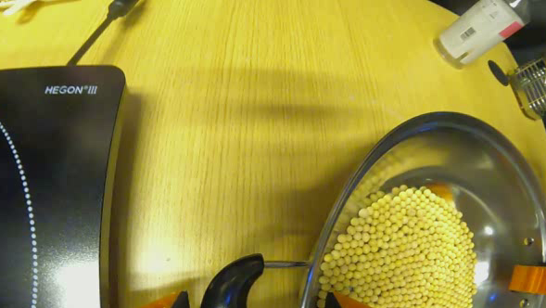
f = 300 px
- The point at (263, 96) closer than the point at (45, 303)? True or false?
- False.
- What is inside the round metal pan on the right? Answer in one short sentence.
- It holds a pile of small, round, pale yellow pieces.
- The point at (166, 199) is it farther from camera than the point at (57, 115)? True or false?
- True.
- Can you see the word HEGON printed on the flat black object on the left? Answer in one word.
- Yes
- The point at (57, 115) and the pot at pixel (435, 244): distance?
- Approximately 10.9 inches.
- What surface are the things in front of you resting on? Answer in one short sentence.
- They are resting on a yellowish wooden tabletop.
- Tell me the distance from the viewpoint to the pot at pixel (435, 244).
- Approximately 7.9 inches.
